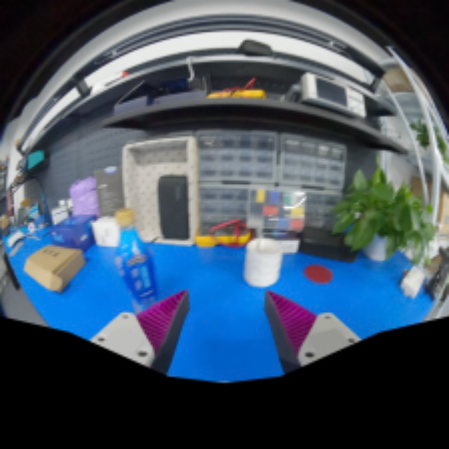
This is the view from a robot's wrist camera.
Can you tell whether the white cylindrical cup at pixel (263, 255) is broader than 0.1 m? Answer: No
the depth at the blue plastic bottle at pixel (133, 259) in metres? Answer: 0.251 m.
